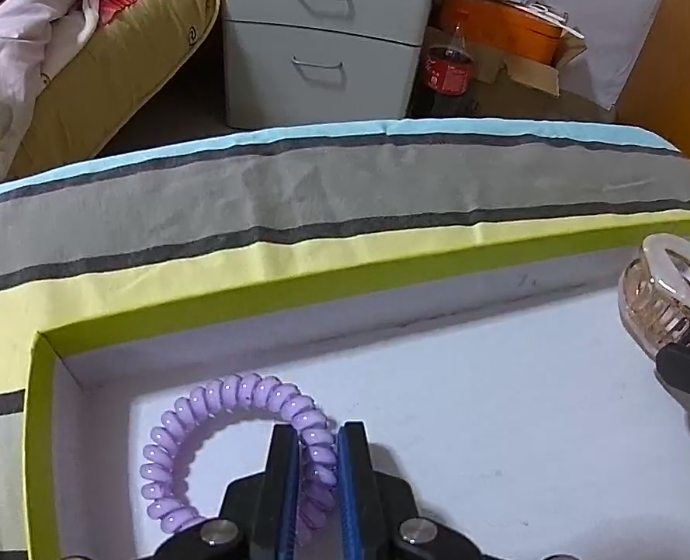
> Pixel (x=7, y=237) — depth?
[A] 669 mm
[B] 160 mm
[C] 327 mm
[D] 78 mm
[B] 160 mm
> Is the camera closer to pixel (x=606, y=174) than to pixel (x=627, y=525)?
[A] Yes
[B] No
[B] No
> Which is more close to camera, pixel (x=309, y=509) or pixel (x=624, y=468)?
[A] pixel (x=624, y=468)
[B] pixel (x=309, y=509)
[B] pixel (x=309, y=509)
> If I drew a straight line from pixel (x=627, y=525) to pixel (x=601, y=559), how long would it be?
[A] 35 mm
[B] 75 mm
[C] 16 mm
[C] 16 mm
